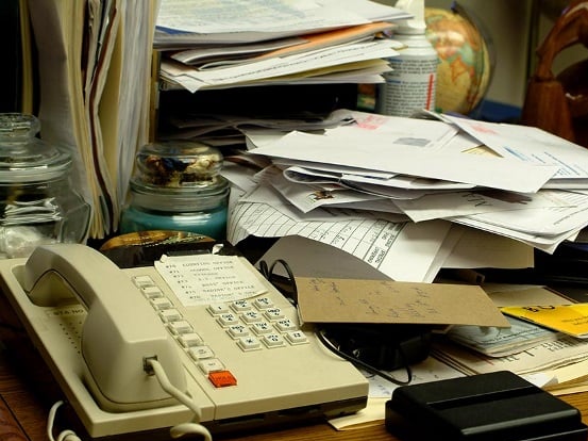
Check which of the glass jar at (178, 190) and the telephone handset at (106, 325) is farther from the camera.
the glass jar
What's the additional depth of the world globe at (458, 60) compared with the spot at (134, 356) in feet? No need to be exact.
~3 feet
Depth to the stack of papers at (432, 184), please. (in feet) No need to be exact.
~5 feet
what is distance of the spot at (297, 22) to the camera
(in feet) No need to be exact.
~6 feet
